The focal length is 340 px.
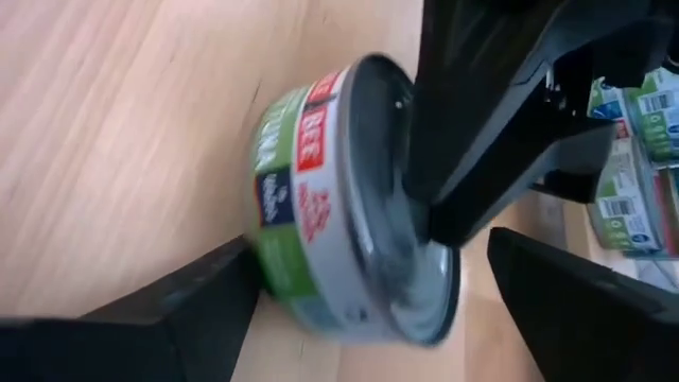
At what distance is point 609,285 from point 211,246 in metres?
0.09

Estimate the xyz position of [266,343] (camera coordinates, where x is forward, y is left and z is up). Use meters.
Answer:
(0.105, 0.022, -0.046)

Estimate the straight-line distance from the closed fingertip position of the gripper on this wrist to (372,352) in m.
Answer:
0.05

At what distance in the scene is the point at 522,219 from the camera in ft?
0.93

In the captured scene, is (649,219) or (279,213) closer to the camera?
(279,213)

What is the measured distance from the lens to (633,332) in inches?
2.27

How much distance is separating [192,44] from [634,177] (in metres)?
0.29

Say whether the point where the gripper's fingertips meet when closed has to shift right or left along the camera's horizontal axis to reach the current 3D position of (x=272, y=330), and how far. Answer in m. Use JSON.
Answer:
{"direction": "left", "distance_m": 0.031}

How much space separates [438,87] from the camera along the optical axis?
0.09 m

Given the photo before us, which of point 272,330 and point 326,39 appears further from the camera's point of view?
point 326,39

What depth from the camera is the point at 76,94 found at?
8.0 cm

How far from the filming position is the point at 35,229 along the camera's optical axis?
0.07m

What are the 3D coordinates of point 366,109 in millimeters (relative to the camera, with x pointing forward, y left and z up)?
(92, -7, 22)

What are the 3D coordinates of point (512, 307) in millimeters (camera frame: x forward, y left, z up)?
(93, -47, -31)

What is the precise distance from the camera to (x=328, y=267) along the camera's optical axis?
0.09 meters

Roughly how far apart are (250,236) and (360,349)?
0.222 ft

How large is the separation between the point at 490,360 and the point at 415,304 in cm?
15.2

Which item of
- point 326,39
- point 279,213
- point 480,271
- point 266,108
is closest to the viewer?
point 279,213

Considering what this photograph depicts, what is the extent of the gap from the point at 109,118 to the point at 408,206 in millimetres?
81

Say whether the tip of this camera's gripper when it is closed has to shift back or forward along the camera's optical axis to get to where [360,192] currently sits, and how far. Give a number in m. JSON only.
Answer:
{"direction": "back", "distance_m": 0.026}

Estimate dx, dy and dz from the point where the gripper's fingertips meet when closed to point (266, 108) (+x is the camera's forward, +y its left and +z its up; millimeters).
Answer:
(6, 35, 46)

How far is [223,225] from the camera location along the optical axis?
101 mm

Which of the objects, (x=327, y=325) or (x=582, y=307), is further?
(x=327, y=325)

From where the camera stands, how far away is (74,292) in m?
0.07

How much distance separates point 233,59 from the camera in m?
0.11

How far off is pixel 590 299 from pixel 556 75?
0.11 meters

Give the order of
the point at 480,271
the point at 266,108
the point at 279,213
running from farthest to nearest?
the point at 480,271 → the point at 266,108 → the point at 279,213
